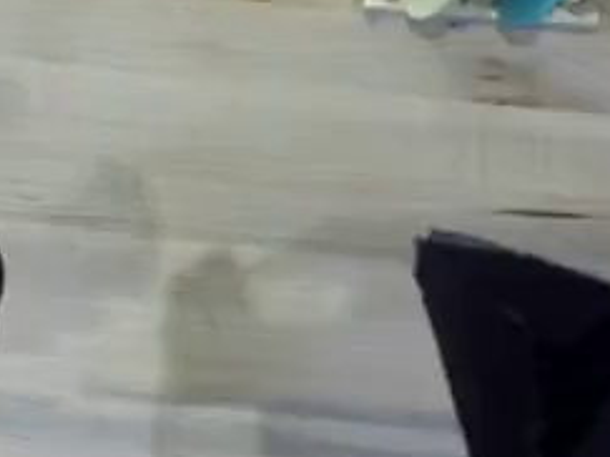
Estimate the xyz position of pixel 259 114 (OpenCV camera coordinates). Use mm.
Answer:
(-26, -64, 507)

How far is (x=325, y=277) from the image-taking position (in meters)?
0.506

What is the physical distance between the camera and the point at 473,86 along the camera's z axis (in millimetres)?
519

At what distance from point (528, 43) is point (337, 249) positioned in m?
0.157

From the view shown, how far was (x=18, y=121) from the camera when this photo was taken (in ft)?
1.622

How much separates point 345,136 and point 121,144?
0.405ft

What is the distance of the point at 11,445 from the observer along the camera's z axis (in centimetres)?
48.6

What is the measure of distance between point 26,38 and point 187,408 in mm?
223

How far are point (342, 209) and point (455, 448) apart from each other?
0.140 meters

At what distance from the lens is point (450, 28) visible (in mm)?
520

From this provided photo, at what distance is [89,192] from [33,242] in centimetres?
4.1

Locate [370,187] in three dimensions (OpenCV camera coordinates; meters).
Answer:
(0.035, -0.023, 0.511)

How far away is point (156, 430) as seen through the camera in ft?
1.619

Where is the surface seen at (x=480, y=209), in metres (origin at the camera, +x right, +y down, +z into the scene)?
(0.095, -0.011, 0.516)

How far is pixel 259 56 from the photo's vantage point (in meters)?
0.509

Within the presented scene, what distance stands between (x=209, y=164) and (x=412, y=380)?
16.0 centimetres

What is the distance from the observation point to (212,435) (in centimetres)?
49.6

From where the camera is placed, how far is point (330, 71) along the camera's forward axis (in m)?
0.512
